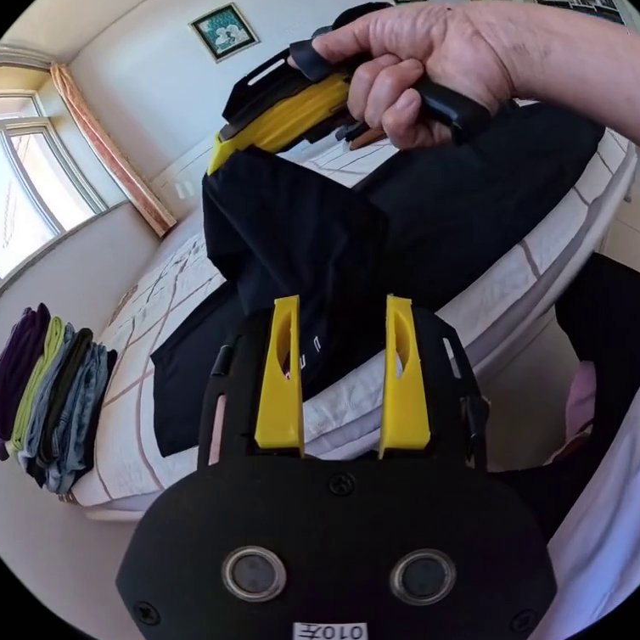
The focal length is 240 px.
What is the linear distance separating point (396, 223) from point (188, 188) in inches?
101.20

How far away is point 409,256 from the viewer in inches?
10.70

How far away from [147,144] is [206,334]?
2.707 m

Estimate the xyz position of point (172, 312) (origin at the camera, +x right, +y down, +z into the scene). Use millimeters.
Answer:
(-369, -13, 534)

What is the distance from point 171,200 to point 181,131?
2.404ft

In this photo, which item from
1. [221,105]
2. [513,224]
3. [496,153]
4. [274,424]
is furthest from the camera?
[221,105]

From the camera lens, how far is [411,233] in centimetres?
28.9

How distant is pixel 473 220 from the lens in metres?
0.256

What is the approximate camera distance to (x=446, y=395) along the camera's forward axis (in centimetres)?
7.2

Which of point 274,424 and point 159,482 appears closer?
point 274,424

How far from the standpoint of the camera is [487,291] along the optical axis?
237 mm

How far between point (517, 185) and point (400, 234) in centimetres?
20.9

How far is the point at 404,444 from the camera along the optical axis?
2.44 inches

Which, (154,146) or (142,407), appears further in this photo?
(154,146)

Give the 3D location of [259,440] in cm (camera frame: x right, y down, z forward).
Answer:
(-1.8, 3.6, 6.5)

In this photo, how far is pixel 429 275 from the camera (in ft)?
0.816

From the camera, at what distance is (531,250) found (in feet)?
0.744

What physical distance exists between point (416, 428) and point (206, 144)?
9.051 ft

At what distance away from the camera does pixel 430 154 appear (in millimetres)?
373

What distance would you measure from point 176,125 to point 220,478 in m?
2.877

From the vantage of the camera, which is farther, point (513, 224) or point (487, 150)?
point (487, 150)

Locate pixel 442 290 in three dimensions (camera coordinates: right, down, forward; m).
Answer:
(0.134, -0.030, 0.238)

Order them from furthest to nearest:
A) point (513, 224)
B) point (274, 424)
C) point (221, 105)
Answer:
point (221, 105), point (513, 224), point (274, 424)
